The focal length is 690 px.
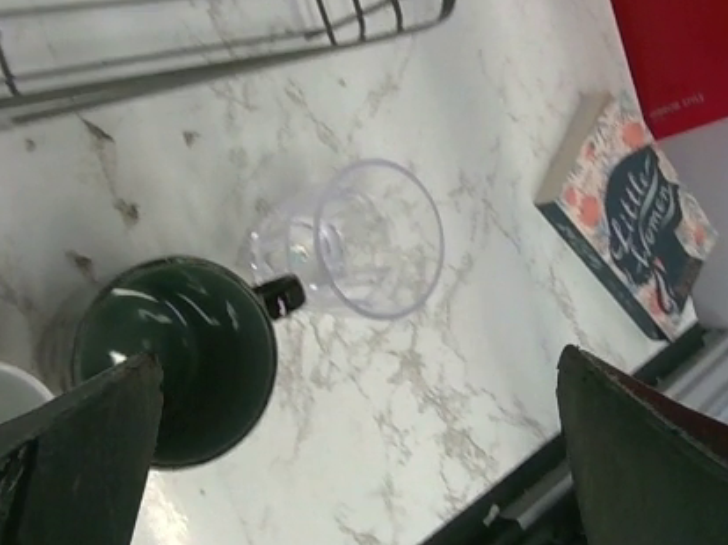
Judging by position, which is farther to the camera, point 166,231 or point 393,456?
point 393,456

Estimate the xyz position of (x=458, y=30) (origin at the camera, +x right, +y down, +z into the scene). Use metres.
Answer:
(0.072, -0.185, 0.529)

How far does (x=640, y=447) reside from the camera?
0.341 feet

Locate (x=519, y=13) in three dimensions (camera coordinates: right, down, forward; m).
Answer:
(0.129, -0.215, 0.574)

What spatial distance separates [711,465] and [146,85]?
14.26 inches

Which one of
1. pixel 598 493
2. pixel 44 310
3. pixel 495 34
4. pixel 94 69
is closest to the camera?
pixel 598 493

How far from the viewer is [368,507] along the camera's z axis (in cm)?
44.5

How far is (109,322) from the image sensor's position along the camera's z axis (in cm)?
34.6

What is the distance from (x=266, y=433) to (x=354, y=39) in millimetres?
266

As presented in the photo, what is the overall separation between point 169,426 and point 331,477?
0.133 m

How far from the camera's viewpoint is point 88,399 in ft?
0.369

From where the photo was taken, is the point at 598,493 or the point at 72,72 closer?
the point at 598,493

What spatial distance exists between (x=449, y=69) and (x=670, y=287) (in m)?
0.295

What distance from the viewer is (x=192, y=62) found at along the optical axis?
15.71 inches

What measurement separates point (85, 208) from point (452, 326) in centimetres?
26.3

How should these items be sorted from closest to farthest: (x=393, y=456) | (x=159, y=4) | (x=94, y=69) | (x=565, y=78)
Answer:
1. (x=94, y=69)
2. (x=159, y=4)
3. (x=393, y=456)
4. (x=565, y=78)

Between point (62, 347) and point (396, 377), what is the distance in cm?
21.5

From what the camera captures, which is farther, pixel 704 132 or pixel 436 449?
pixel 704 132

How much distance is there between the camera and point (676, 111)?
2.156 ft

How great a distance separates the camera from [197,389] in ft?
1.174

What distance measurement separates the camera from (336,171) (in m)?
0.453

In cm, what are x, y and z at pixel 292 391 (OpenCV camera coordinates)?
(-4.3, 7.2, 41.9)

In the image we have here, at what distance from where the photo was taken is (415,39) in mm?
504
